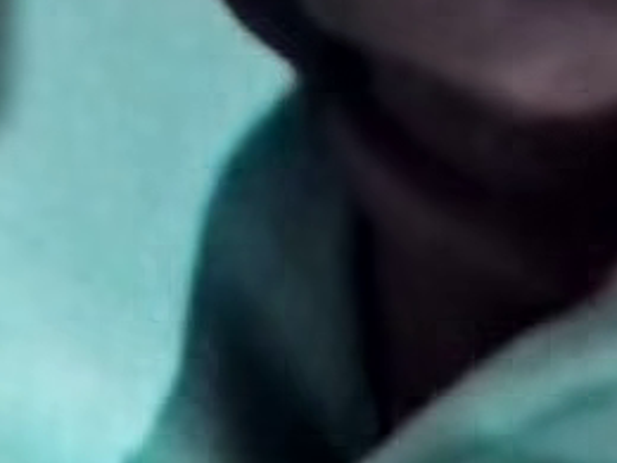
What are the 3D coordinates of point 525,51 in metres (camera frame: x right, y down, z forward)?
(0.016, -0.013, 0.054)

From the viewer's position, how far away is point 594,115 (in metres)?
0.055

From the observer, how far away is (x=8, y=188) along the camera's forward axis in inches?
2.28

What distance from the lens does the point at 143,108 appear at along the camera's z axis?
61 mm

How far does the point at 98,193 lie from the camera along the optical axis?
0.060 metres

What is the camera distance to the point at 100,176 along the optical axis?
6.0cm

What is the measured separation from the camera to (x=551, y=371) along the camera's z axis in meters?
0.052

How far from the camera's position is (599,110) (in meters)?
0.055

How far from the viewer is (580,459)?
51 mm

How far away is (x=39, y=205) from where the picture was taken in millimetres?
59
